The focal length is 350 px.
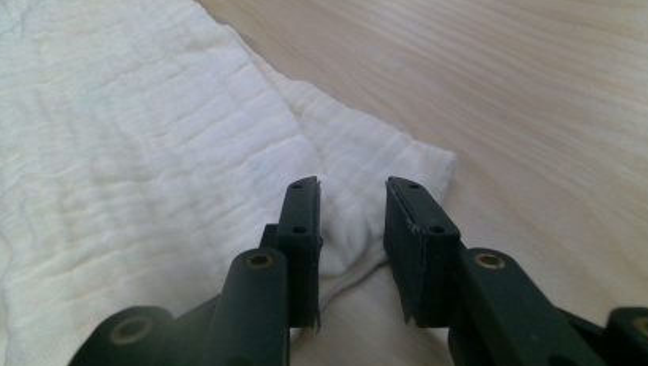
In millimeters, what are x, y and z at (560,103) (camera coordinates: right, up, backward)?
(90, 30, -131)

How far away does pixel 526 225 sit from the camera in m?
0.111

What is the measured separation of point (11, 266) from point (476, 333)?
132 millimetres

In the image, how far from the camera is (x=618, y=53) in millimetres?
138

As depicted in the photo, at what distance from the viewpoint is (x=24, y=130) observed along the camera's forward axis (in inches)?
6.01

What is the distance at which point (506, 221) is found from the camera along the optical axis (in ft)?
0.370

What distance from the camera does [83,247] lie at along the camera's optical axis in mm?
104

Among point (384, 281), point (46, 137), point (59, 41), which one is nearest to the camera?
point (384, 281)

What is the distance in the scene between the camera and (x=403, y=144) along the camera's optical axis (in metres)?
0.114

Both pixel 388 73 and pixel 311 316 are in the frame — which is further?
pixel 388 73

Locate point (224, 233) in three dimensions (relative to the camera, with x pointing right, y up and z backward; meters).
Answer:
(-0.030, -0.015, -0.102)

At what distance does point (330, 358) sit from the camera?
0.330 feet

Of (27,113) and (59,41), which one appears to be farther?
(59,41)

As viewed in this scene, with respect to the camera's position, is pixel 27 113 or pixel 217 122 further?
pixel 27 113

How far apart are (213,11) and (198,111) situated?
3.05 inches

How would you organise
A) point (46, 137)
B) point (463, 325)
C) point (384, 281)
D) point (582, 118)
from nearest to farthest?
point (463, 325) → point (384, 281) → point (582, 118) → point (46, 137)

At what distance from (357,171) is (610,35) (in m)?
0.127

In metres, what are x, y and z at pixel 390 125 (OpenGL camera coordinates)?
(0.026, 0.022, -0.134)

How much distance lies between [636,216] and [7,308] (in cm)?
19.2

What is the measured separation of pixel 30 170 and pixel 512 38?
0.674ft

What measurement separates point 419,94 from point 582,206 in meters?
0.070

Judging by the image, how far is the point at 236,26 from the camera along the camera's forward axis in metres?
0.179

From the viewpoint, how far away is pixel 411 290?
77mm
